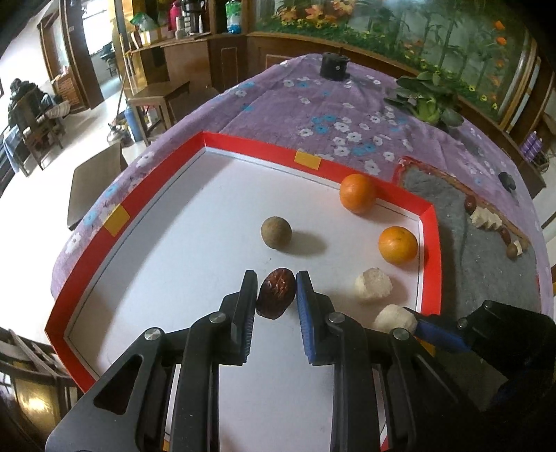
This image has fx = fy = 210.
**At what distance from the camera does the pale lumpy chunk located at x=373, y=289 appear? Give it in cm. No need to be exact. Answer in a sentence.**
From where the picture was taken, the pale lumpy chunk located at x=373, y=289 is about 13 cm away.

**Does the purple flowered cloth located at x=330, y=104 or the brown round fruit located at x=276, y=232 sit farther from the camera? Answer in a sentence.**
Of the pair the purple flowered cloth located at x=330, y=104 and the brown round fruit located at x=276, y=232, the one farther out is the purple flowered cloth.

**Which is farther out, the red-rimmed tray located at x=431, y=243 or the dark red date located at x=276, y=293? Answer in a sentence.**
In this photo, of the red-rimmed tray located at x=431, y=243 and the dark red date located at x=276, y=293, the more distant one is the red-rimmed tray.

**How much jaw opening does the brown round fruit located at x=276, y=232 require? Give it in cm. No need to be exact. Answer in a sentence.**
A grasp on the brown round fruit located at x=276, y=232 requires a jaw opening of about 2 cm.

